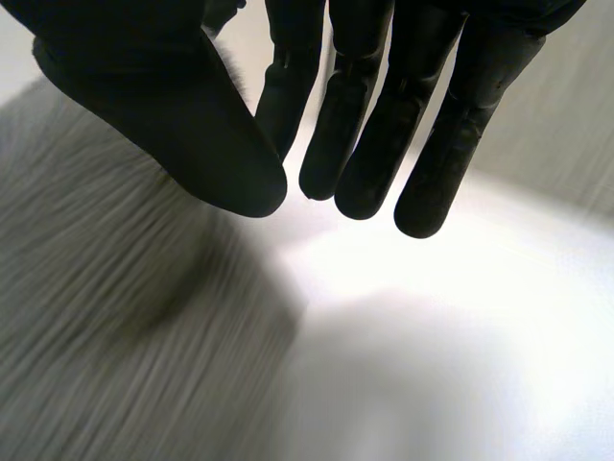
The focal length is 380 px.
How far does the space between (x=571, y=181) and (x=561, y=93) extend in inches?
4.96

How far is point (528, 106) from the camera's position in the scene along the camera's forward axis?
1.855 ft

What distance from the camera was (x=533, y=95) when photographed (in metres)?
0.557

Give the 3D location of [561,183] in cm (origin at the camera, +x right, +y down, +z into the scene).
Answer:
(38.0, -6.4, 55.2)

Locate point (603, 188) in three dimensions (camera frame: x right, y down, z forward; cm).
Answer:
(41.1, -5.3, 51.3)

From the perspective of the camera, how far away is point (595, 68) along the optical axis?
1.622ft

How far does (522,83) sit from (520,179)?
144mm

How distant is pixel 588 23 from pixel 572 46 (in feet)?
0.094

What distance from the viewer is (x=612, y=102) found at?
48.8 cm

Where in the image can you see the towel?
(116, 336)

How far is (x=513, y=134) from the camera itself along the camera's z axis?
589mm

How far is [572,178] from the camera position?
54.0 centimetres

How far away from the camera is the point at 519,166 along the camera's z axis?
23.31 inches

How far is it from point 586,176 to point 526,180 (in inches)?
3.00

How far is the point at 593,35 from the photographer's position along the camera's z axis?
1.605ft
